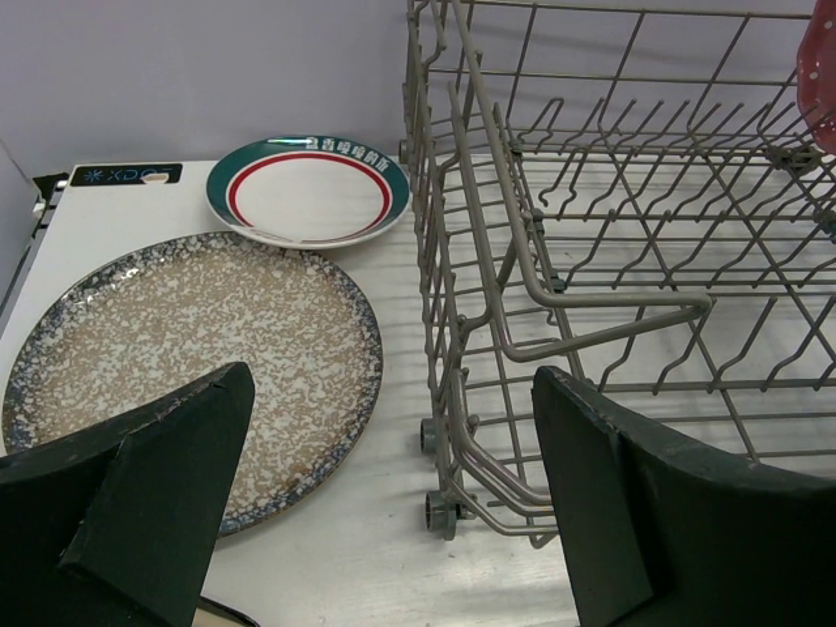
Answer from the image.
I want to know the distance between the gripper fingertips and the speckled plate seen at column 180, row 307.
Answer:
34.1 centimeters
